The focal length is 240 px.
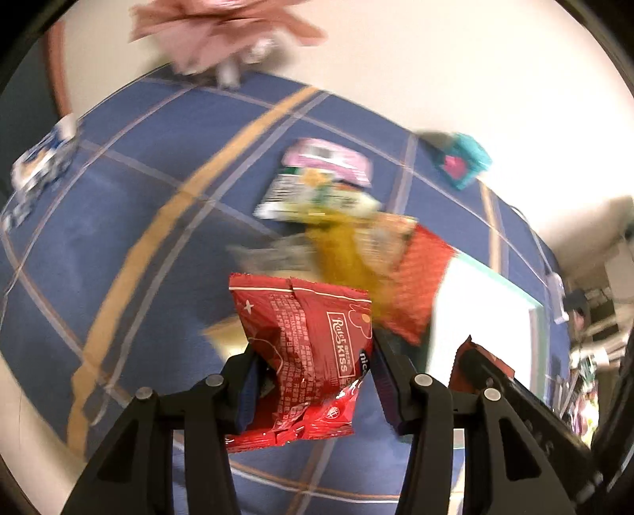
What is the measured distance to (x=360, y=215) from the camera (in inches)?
9.46

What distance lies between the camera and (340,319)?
10.0 cm

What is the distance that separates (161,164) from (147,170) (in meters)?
0.019

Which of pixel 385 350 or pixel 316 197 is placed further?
pixel 316 197

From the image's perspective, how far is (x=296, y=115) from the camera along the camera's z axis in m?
0.341

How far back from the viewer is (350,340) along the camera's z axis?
0.318ft

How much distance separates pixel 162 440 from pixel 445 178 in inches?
19.47

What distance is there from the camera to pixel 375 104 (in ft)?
1.336

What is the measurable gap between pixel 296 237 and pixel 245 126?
22.5cm

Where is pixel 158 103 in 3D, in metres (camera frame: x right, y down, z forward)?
(-0.281, -0.300, 0.289)

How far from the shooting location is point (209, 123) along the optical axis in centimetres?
28.9

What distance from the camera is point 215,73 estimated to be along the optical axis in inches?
12.59

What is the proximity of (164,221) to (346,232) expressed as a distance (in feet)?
0.605

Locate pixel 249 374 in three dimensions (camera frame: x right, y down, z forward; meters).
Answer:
(-0.024, 0.037, 0.081)

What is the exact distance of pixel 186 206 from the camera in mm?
227

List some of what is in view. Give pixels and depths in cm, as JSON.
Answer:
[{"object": "bench", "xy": [119, 222], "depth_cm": 19.8}, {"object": "white tray", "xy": [487, 313], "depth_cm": 27.8}, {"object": "red crinkled snack packet", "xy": [307, 357], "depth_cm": 8.6}]

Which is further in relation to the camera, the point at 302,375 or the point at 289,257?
the point at 289,257

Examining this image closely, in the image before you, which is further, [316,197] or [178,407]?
[316,197]
